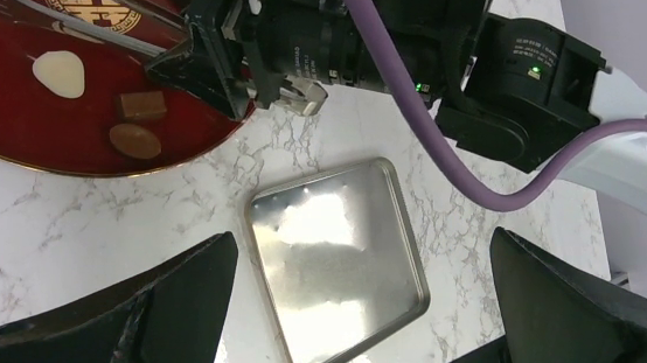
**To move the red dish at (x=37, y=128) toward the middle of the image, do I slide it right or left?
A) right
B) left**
A

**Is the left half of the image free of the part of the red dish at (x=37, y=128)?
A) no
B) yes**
A

